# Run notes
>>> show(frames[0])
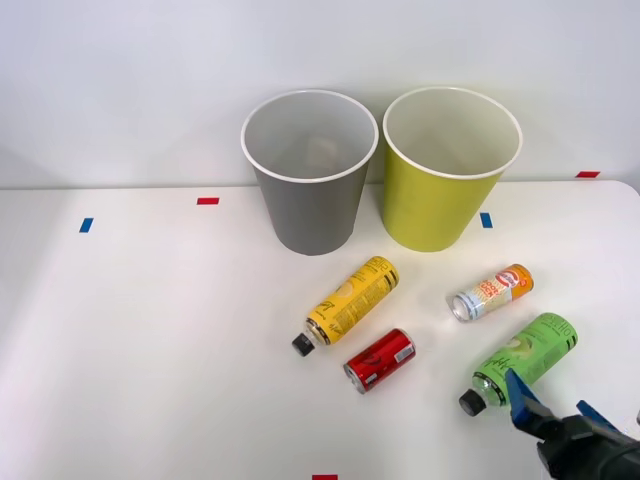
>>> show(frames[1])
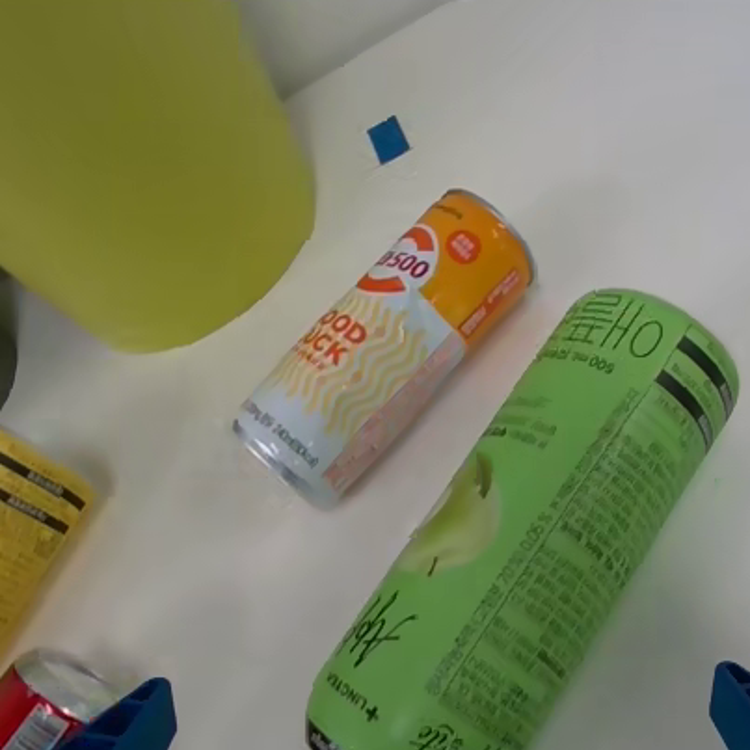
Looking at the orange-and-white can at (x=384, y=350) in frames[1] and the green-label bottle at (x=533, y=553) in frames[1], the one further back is the orange-and-white can.
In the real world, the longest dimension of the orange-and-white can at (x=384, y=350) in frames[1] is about 13.0 cm.
